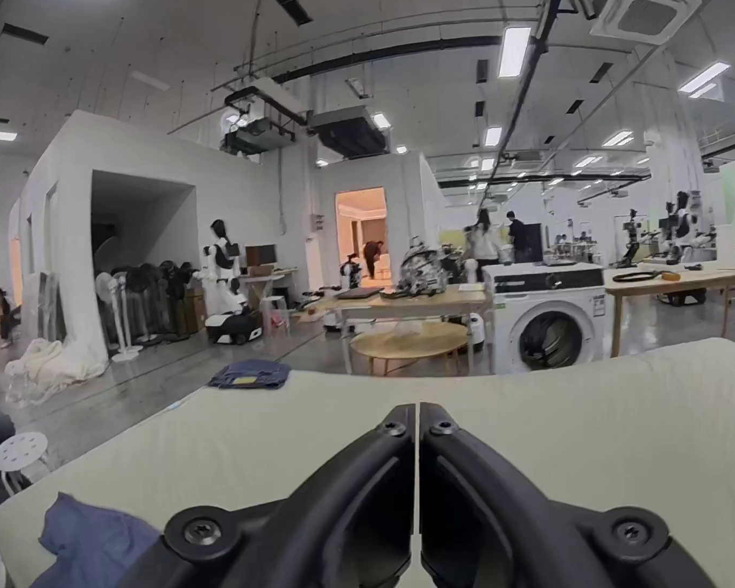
how far away is the spot at pixel (x=278, y=239) from the camera in this shot -> 6.22 m
Can you measure the spot at pixel (x=278, y=239) to the spot at pixel (x=319, y=207)? -> 1.20 m
Ranking the spot at pixel (x=278, y=444) and the spot at pixel (x=165, y=255) by distance from the camera, which comes out farther? -> The spot at pixel (x=165, y=255)
How far away does the spot at pixel (x=319, y=207) sit from the point where this was shot? -> 6.64 m
Depth check: which is nearer the camera, the spot at pixel (x=260, y=441) or the spot at pixel (x=153, y=397)? -> The spot at pixel (x=260, y=441)
